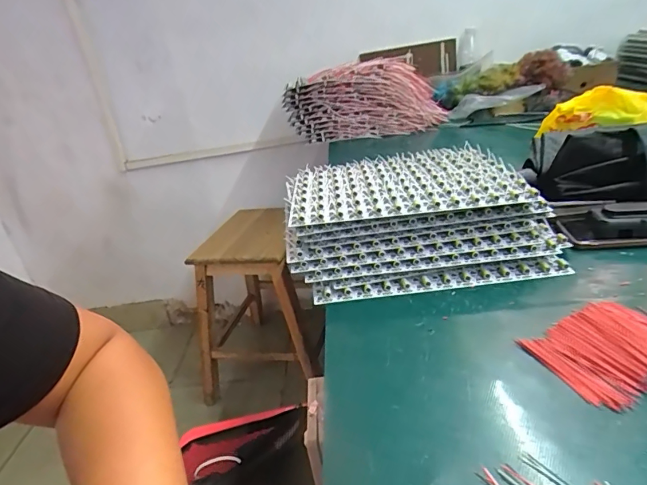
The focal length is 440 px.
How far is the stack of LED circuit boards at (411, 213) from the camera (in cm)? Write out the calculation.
Endpoints: (284, 240), (549, 206)
True size ≈ 37.0 cm
Size in the image = √((549 - 284)² + (240 - 206)²) = 267 px
Distance from the camera = focal length · true size / size in the image = 440 · 37.0 / 267 = 61.0 cm
